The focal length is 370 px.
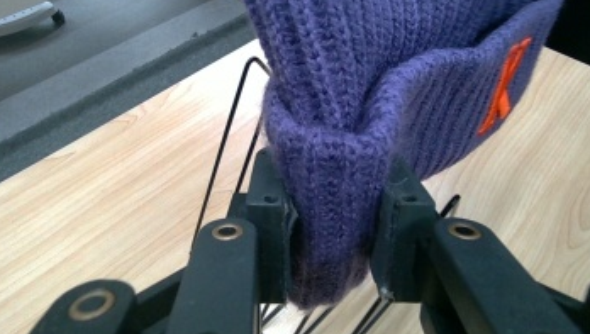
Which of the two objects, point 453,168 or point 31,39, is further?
point 31,39

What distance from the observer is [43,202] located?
38.3cm

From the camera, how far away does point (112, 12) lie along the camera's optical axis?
1644 millimetres

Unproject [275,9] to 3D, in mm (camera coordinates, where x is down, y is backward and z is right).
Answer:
(-27, -62, -3)

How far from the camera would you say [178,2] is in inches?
67.01

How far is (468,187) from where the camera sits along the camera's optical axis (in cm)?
39.4

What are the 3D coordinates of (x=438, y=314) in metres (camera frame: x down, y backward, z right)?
(0.029, -0.073, 0.028)

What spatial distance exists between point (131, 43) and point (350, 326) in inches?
60.86

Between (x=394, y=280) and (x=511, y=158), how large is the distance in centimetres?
40.6

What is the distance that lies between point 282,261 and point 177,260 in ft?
0.97

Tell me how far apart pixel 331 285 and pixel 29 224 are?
0.39 metres

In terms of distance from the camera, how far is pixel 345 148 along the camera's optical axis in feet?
0.24

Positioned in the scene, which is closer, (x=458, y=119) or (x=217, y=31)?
(x=458, y=119)

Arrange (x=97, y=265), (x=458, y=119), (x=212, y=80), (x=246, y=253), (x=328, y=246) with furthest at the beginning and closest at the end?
1. (x=212, y=80)
2. (x=97, y=265)
3. (x=458, y=119)
4. (x=328, y=246)
5. (x=246, y=253)

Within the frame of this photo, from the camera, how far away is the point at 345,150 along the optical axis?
72 mm

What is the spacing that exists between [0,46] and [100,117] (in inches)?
27.39

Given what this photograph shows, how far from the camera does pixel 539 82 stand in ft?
1.62

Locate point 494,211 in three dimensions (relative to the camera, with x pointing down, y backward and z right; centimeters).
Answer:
(4.4, -37.6, 20.1)

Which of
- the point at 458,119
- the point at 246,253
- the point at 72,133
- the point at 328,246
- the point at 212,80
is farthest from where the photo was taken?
the point at 72,133

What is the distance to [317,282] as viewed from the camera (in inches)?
3.66

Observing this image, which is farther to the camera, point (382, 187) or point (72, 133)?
point (72, 133)

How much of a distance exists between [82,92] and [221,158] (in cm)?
118.7

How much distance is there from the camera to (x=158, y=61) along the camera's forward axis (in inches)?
56.49
